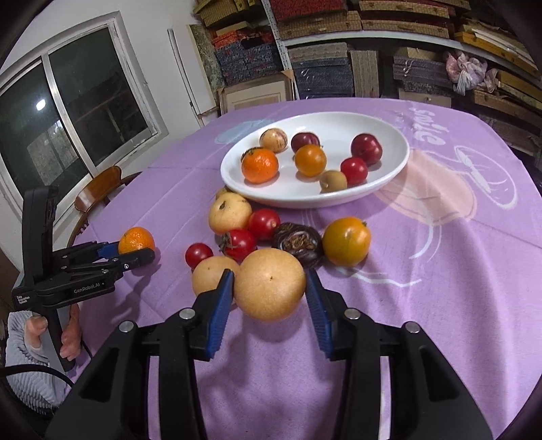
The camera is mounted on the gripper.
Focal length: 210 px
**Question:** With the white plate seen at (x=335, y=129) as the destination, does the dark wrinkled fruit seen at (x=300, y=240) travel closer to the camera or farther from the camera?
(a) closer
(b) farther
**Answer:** (b)

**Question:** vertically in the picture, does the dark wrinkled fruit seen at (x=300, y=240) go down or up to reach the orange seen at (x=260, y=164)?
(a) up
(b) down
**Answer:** (a)

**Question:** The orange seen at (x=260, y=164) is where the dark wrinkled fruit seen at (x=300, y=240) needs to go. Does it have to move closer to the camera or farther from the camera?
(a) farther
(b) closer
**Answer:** (a)

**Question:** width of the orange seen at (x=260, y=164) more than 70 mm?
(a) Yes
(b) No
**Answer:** (b)

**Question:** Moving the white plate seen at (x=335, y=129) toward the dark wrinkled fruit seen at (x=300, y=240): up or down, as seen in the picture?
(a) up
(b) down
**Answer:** (b)

